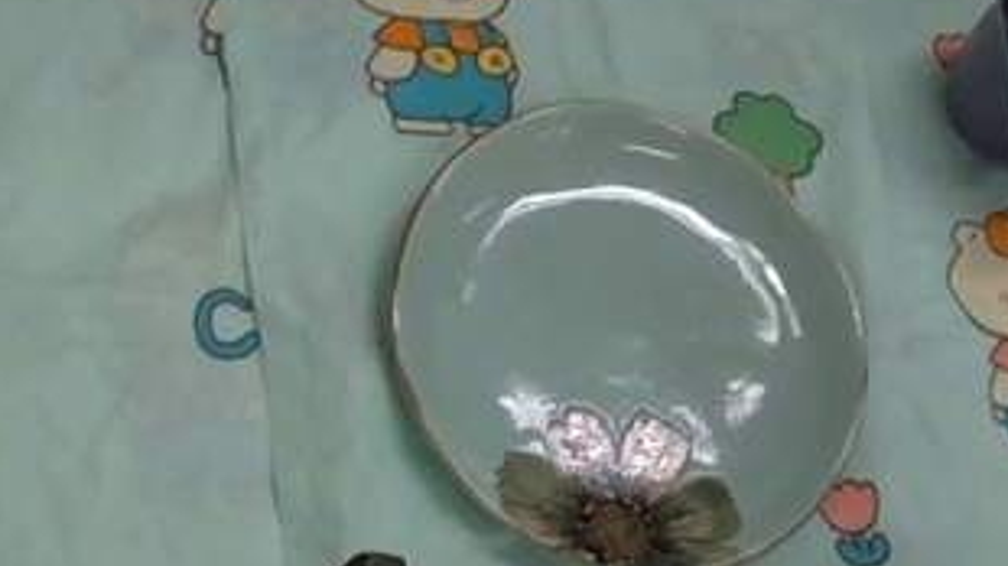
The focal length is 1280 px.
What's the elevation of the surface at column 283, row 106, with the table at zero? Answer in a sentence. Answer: Its height is 0 mm.
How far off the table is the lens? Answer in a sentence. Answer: It's 447 mm up.
